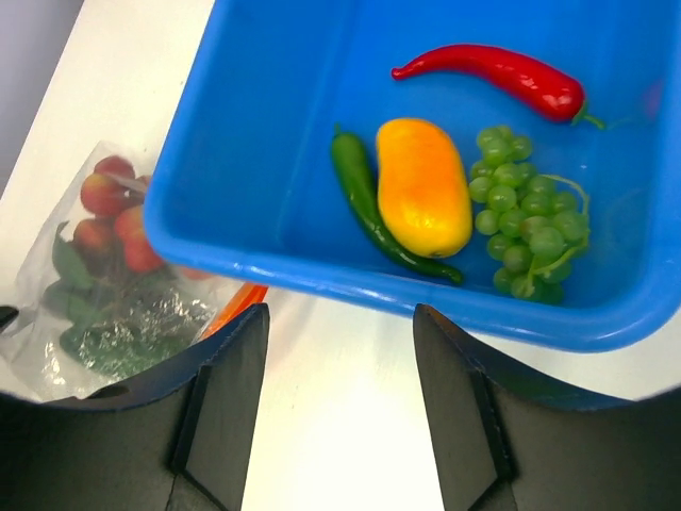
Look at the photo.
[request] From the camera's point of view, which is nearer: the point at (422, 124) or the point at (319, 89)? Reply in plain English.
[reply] The nearer one is the point at (422, 124).
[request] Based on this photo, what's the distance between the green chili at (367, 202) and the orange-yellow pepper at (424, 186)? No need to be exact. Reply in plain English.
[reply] About 6 centimetres.
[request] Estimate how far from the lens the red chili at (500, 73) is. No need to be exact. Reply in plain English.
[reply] 33 centimetres from the camera.
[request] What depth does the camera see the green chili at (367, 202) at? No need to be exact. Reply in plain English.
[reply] Estimated at 33 centimetres.
